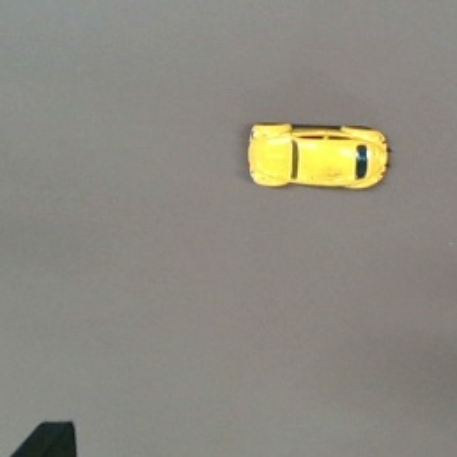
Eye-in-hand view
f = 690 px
1. I'd like the real length of the yellow beetle car, please.
4.1 in.
2. For my lab report, what is the width of the yellow beetle car?
1.7 in.
